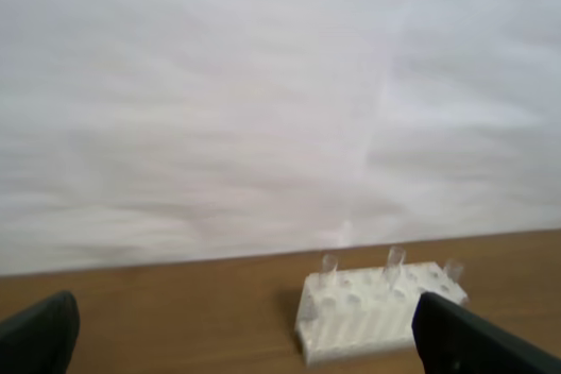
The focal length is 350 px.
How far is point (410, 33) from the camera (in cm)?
42.4
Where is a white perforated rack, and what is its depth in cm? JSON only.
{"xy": [355, 311], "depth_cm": 37.1}
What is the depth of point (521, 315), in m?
0.486
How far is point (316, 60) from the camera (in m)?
0.420
